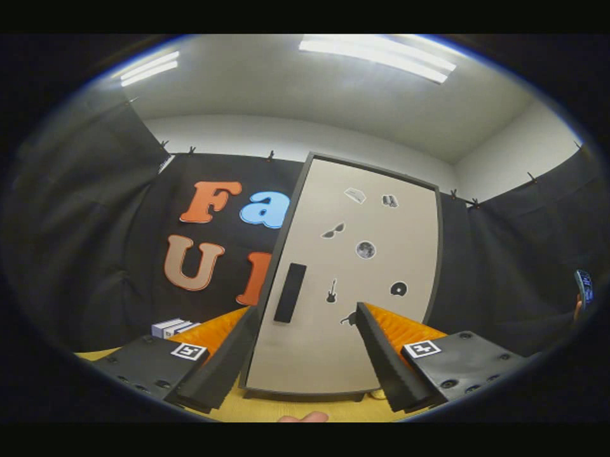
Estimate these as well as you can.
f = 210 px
### How far would I have to move to get from the closed cabinet door at x=354, y=279 to the point at x=203, y=230 in a straight line?
The 3D distance between the closed cabinet door at x=354, y=279 and the point at x=203, y=230 comes to 756 millimeters.

### How far does the point at x=283, y=315 sit from the point at x=345, y=249?
The Euclidean distance from the point at x=345, y=249 to the point at x=283, y=315 measures 208 millimeters.

### Given the point at x=345, y=249 and the point at x=413, y=369, return the one farther from the camera.
Given the point at x=345, y=249 and the point at x=413, y=369, the farther one from the lens is the point at x=345, y=249.

### For my depth test, please say which of the point at x=271, y=275 and the point at x=216, y=308 is the farther object.
Comparing the point at x=216, y=308 and the point at x=271, y=275, the more distant object is the point at x=216, y=308.

### From the camera's point of view, is the closed cabinet door at x=354, y=279 more than 500 millimeters away? Yes or no?
no

